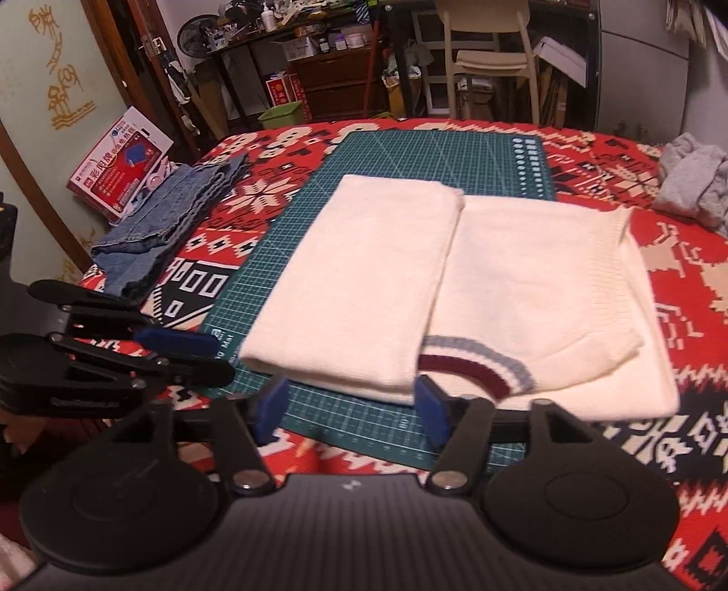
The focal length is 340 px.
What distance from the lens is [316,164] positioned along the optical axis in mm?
454

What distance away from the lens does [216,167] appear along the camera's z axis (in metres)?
0.452

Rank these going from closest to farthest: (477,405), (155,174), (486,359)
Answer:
(477,405)
(486,359)
(155,174)

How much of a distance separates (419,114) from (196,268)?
5.591 ft

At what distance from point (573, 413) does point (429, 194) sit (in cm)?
21.2

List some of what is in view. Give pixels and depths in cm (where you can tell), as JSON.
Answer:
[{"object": "grey garment", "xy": [692, 182]}, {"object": "red box", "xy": [118, 168], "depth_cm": 120.5}, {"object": "mat", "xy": [373, 423], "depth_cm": 19.7}]

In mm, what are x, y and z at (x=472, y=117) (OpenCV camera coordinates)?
(620, -914, 1451)

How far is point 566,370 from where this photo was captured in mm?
170

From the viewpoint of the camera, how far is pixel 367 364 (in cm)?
19.9

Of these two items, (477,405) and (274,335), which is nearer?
(477,405)

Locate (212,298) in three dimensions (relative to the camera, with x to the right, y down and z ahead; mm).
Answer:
(-134, -1, 310)

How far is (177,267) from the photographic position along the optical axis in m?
0.362

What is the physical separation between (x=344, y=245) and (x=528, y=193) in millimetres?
208

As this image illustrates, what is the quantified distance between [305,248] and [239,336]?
9.1cm

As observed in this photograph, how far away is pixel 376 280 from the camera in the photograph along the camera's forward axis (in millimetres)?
238

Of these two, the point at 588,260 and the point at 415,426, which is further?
the point at 588,260

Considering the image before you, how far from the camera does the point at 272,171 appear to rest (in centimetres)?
46.8

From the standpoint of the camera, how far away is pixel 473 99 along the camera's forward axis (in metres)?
1.388
